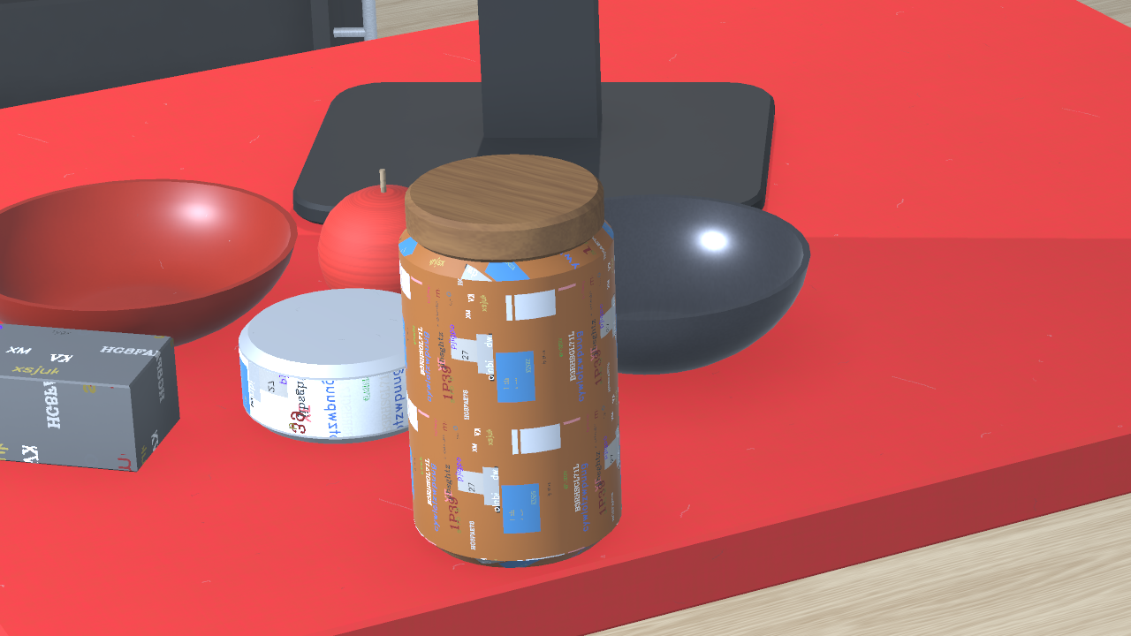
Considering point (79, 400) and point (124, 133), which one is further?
point (124, 133)

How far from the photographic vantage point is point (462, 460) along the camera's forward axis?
1.34 metres

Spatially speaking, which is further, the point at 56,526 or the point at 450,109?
the point at 450,109

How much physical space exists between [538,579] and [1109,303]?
340mm

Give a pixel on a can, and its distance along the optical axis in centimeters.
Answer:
(327, 367), 144.7 centimeters

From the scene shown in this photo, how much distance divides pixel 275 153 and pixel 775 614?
124.0 cm

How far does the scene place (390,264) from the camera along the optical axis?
1.54 m

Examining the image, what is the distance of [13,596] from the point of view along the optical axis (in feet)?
4.43

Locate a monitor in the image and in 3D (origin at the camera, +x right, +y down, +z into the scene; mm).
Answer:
(545, 117), at (-10, -96, 1736)

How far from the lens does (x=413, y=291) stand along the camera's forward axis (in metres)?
1.33

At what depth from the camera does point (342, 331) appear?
4.843 ft

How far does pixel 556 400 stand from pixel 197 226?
1.129 ft

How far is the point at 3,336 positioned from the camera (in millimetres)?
1475

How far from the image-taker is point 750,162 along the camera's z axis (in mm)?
1702

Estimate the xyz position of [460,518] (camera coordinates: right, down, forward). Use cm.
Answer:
(-3.9, 7.4, 134.9)

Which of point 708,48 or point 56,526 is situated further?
point 708,48

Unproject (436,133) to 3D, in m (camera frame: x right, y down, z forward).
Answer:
(-0.062, -0.089, 1.750)

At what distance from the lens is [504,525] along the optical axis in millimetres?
1344

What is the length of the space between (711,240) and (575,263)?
27.0 centimetres
